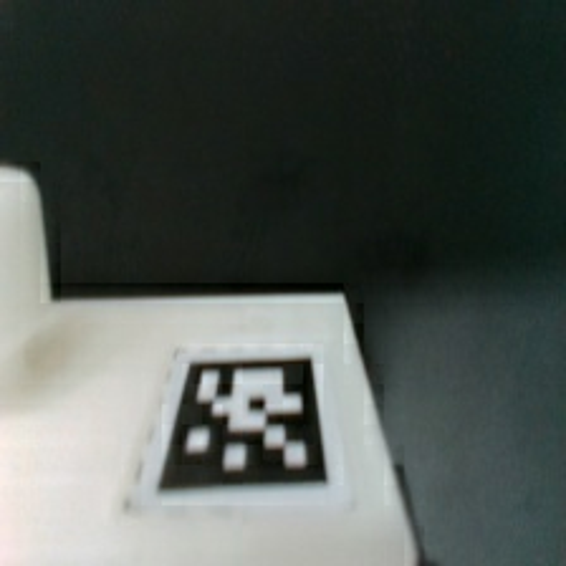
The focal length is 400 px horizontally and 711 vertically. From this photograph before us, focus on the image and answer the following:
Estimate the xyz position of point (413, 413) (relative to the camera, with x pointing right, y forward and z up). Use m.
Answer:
(0.029, 0.092, -0.017)

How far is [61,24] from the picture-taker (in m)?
0.07

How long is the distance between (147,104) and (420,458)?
74 millimetres

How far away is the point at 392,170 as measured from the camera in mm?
81

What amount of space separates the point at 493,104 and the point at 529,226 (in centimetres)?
1.7

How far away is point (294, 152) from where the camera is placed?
0.263 feet

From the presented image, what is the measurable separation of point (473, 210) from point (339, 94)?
0.03m

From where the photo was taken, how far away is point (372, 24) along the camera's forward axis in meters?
0.08

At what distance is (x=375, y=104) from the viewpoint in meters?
0.08

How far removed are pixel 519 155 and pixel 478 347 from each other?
24mm

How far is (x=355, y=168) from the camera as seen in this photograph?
8.1 cm

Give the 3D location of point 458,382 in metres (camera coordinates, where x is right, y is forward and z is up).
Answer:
(0.039, 0.090, -0.013)

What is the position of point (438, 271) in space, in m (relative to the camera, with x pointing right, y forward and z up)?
(0.032, 0.086, 0.001)

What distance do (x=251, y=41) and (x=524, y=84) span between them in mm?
54

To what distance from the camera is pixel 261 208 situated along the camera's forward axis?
8.2 cm

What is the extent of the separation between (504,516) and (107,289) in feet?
0.32

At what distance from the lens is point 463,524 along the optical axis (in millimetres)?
97

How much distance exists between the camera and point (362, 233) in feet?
0.27
